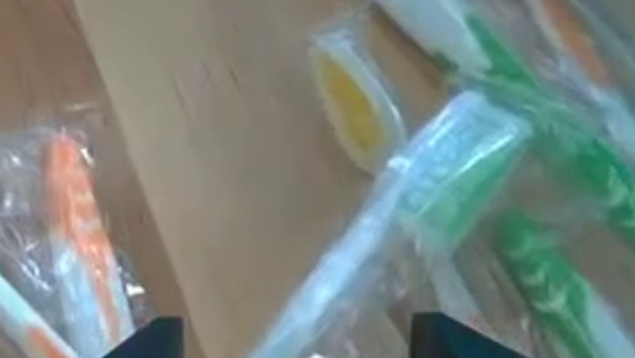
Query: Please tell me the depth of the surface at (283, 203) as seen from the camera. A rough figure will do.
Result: About 6in from the camera.
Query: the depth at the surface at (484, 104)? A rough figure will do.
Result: I'd estimate 6in.
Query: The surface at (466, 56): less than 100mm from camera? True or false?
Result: false
